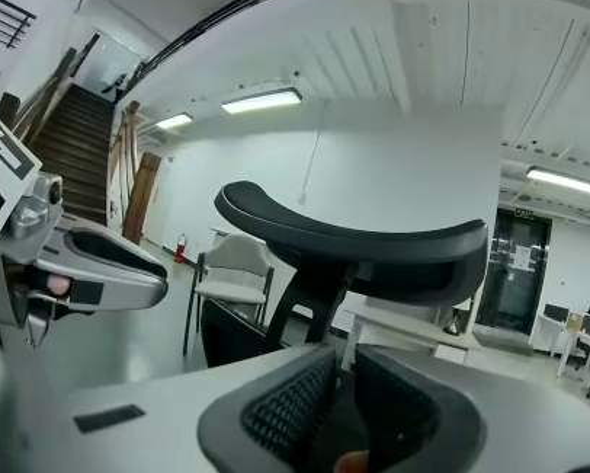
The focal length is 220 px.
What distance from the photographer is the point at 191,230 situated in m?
3.521

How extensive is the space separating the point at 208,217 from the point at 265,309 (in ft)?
7.503

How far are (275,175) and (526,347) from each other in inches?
209.52

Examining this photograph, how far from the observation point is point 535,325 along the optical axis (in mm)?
2444

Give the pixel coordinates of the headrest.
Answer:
[366,248]

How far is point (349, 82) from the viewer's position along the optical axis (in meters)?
2.058

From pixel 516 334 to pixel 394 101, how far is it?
4.692 meters

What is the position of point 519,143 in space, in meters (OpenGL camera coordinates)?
(2.604, 1.158, -1.656)

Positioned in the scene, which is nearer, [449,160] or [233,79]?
[449,160]

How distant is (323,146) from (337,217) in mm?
886

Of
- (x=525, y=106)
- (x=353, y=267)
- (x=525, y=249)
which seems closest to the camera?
(x=353, y=267)

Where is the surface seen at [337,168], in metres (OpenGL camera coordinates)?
(0.442, 0.734, -2.253)

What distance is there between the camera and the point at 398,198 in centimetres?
185.8

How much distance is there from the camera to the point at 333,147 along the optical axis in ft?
7.625

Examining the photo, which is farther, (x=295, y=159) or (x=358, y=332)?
(x=295, y=159)

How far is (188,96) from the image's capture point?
3.129 metres

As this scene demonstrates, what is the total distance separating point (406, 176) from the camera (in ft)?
6.062

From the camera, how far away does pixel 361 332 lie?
5.906 feet
